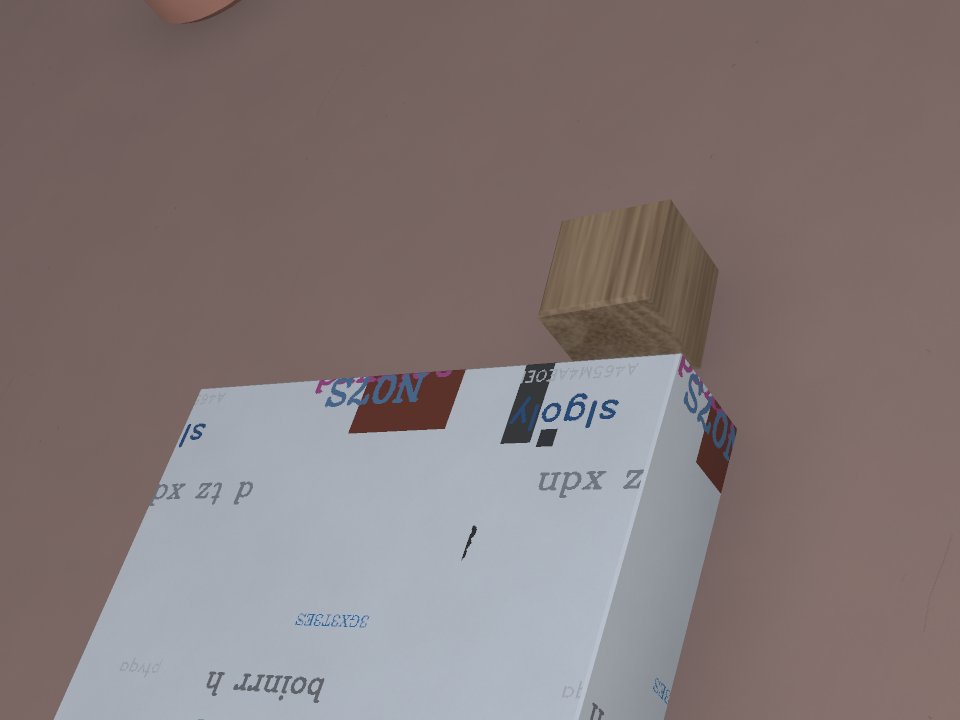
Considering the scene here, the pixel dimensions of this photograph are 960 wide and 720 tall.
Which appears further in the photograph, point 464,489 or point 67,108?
point 67,108

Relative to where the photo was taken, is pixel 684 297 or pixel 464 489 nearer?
pixel 464 489

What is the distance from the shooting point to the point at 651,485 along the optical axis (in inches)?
17.48

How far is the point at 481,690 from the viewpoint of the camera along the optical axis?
0.428 meters

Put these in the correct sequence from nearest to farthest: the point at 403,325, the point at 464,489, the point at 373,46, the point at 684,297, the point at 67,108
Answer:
the point at 464,489 → the point at 684,297 → the point at 403,325 → the point at 373,46 → the point at 67,108

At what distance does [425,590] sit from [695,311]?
4.76 inches

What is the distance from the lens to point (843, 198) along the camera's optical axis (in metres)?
0.520

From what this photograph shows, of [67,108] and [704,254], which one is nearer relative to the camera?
[704,254]

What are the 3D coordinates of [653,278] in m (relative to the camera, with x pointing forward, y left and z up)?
(0.488, -0.050, 0.023)

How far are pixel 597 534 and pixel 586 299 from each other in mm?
85

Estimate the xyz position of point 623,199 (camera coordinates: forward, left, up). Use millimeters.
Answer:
(572, -48, 54)

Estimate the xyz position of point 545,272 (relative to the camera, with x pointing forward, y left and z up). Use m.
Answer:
(0.571, -0.022, 0.029)

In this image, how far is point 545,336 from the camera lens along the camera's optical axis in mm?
552

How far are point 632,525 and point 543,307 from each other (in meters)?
0.092

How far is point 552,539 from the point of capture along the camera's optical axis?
0.445m

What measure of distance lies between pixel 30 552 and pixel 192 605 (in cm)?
14.8

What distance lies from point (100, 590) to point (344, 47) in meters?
0.260

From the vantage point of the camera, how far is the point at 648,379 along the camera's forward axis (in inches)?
18.16

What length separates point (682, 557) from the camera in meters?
0.455

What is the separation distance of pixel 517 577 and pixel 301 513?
8.6cm

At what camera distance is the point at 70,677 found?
1.883ft

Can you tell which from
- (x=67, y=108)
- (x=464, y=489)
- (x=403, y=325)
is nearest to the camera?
(x=464, y=489)

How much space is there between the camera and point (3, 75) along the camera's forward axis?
881 millimetres
